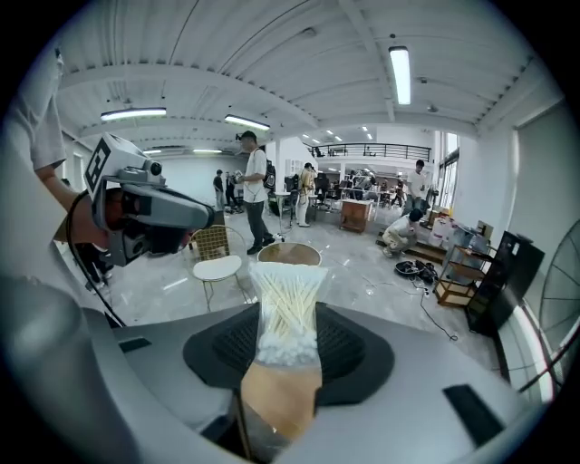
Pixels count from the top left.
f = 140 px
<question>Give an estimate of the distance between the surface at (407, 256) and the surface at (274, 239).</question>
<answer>8.7 ft</answer>
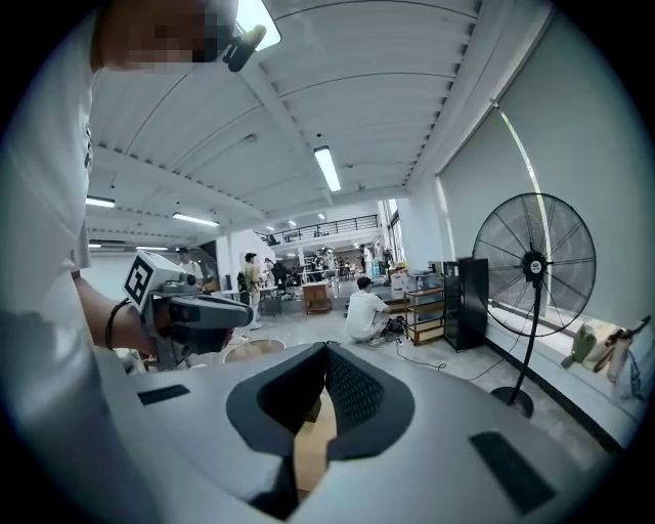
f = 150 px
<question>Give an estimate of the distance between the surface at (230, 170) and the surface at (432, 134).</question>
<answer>10.5 ft</answer>
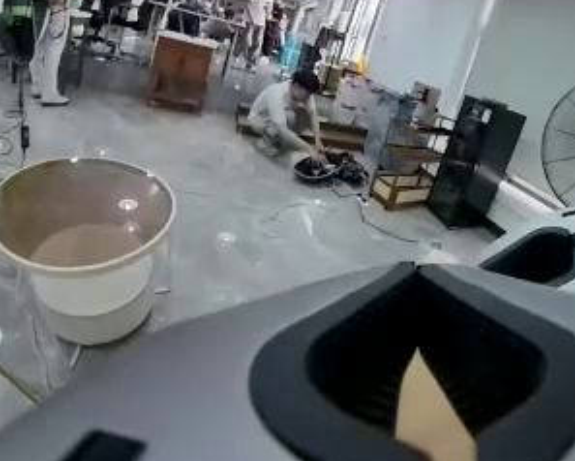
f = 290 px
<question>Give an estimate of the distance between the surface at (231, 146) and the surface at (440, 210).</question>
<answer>6.5 ft</answer>
